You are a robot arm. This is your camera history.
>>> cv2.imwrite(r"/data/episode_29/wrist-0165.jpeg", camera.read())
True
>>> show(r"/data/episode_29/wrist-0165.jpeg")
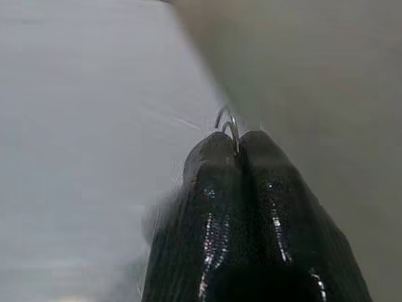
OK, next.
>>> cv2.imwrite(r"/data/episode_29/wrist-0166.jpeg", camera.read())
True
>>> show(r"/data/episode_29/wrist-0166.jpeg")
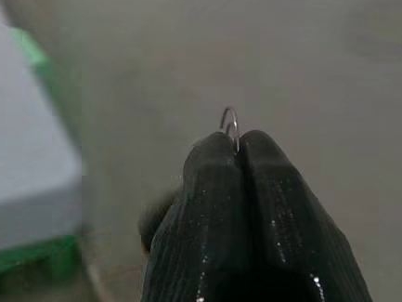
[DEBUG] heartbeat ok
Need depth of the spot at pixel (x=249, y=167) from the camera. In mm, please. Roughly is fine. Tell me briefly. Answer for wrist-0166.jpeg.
The camera is 76 mm from the spot at pixel (x=249, y=167).

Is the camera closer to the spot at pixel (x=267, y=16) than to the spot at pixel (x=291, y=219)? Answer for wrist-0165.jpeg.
nope

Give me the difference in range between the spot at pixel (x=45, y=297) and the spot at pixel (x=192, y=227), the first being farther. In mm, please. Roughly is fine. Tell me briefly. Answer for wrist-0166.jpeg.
The spot at pixel (x=45, y=297) is 859 mm farther back.

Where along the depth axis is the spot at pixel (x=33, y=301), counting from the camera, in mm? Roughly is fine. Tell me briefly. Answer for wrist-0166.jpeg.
Depth: 911 mm.

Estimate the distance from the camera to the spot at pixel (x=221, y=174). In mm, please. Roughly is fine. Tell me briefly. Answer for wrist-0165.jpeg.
Approximately 71 mm.

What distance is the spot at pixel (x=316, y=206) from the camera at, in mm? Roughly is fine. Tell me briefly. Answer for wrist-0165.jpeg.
Maybe 68 mm.

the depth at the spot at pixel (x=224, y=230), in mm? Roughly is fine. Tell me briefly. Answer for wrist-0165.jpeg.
It's 61 mm away.

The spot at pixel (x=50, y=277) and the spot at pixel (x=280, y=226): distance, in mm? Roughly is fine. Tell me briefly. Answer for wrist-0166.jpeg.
Straight line: 1027 mm.

